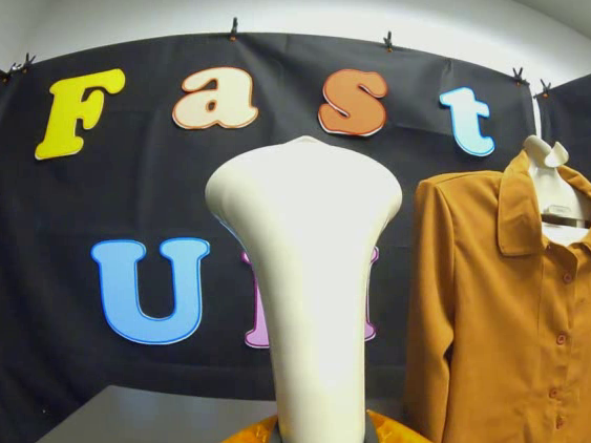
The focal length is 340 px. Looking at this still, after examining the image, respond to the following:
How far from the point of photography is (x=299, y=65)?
0.937m

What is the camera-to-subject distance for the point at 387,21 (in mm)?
1038

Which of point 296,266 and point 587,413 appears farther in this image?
point 587,413

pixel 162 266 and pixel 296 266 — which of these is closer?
pixel 296 266

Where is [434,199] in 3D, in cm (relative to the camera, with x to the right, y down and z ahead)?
(16.4, -3.3, 38.9)

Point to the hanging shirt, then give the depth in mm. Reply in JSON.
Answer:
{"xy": [519, 337], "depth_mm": 339}

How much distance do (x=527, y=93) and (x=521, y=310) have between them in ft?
4.206

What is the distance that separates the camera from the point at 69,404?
70.8 cm

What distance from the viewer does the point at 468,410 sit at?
1.019 feet

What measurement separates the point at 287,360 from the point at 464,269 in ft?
1.051

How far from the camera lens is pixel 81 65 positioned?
83.3 cm

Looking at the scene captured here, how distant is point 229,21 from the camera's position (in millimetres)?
942

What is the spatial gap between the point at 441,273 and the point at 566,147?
110.5cm

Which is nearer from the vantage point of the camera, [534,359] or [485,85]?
[534,359]

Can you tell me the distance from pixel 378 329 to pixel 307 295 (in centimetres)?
80.5

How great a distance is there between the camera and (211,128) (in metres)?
0.878

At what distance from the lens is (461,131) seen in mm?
984

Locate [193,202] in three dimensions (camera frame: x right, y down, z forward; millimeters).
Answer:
(-258, -61, 847)
